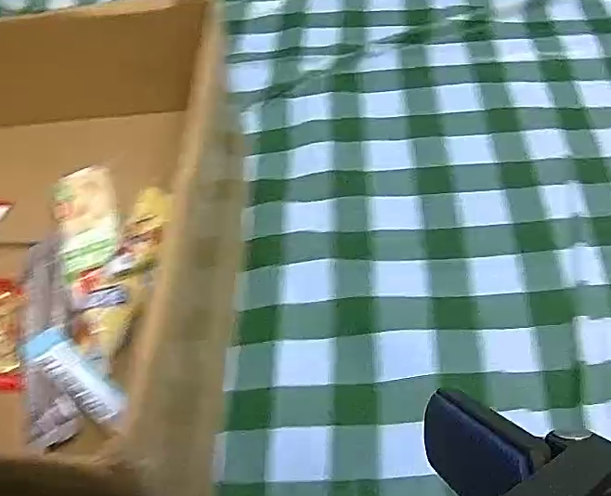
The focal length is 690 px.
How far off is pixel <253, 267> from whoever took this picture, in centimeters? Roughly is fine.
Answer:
46 cm
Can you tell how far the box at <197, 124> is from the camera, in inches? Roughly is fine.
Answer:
14 in
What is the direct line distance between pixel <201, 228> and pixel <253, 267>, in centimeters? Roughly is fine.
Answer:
11 cm
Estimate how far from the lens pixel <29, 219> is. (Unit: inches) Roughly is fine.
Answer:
19 in
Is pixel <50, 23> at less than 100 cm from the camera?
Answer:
Yep
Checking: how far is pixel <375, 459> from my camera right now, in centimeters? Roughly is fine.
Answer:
36 cm
